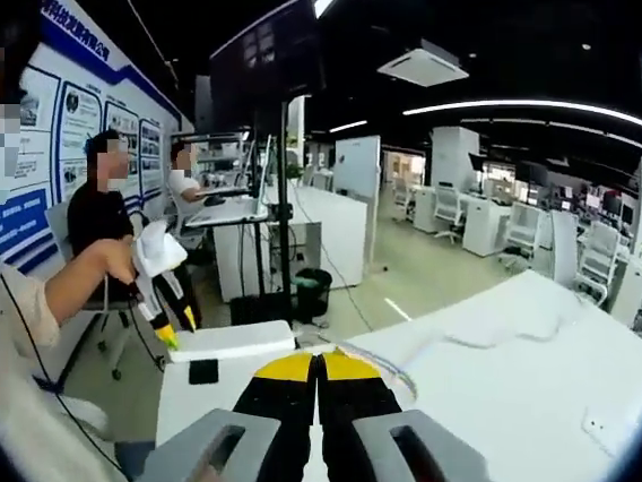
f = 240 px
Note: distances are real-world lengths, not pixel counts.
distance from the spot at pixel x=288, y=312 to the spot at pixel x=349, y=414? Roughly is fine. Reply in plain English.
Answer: roughly 1.0m
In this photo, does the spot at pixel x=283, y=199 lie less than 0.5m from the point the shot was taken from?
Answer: No.
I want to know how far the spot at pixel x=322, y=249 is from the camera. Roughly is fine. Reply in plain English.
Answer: It's 1.9m away.
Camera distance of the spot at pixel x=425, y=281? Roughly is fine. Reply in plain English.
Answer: Close to 2.2m.
